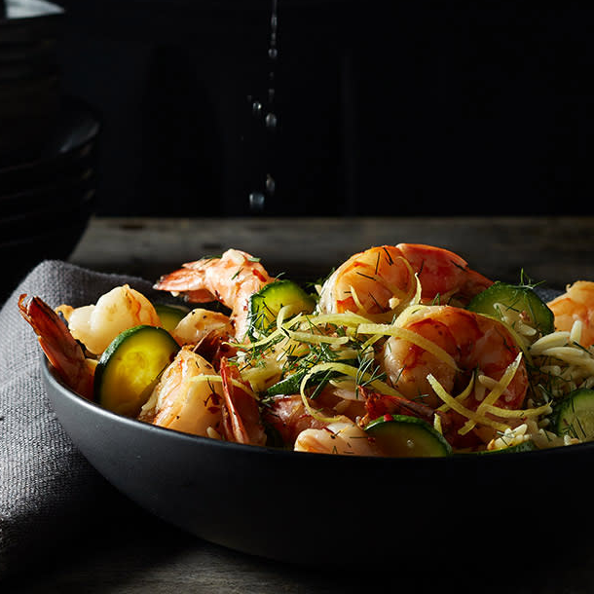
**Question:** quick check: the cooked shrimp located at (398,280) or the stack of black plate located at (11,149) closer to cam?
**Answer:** The cooked shrimp sits closer.

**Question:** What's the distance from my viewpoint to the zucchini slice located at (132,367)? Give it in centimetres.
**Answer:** 75.7 cm or so.

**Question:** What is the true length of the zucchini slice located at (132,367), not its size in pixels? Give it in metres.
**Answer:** around 0.039 m

